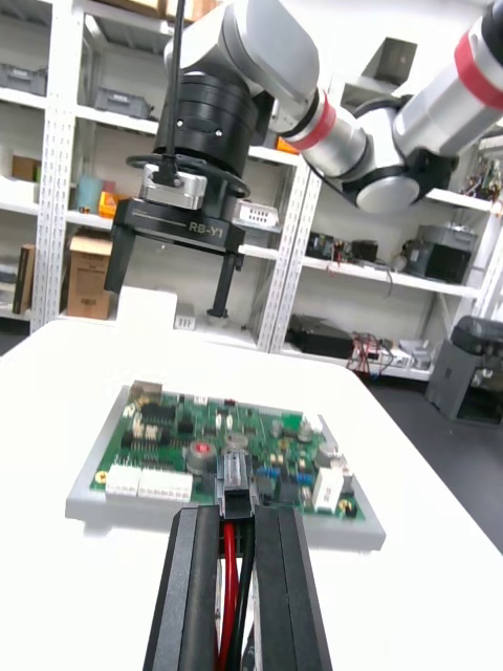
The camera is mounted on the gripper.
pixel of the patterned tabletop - Patterned tabletop not found
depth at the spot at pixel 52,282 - 8 feet
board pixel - 225,440
